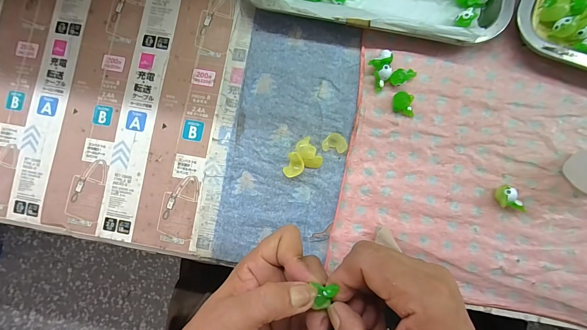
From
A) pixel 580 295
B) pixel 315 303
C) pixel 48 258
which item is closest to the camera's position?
pixel 315 303

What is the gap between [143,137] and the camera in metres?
0.301

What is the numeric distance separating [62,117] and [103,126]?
48 mm

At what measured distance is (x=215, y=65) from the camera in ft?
0.997

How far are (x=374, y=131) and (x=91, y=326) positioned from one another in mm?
1267

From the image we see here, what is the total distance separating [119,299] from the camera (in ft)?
3.444

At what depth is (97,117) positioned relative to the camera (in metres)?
0.306

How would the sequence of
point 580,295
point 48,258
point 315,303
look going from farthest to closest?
1. point 48,258
2. point 580,295
3. point 315,303

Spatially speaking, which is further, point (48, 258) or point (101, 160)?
point (48, 258)

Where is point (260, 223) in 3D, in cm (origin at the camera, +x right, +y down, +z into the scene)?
(-3.3, 5.7, 28.7)

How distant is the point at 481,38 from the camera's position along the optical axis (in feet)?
0.894

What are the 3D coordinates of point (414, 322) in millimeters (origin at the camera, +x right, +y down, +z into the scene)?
(70, 91, 171)

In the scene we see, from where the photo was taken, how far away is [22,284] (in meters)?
1.084

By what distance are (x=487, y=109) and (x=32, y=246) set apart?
1444 mm

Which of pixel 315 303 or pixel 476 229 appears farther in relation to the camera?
pixel 476 229

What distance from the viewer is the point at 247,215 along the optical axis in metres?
0.289

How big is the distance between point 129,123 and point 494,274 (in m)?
0.387

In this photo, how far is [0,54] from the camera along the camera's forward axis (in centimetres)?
31.9

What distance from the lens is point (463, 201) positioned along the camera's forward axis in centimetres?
28.5

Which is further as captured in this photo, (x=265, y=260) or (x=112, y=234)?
(x=112, y=234)

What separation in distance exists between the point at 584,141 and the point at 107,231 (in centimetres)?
47.6

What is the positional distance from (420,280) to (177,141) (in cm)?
24.7

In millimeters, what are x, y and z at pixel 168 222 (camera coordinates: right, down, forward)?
(-124, 57, 293)
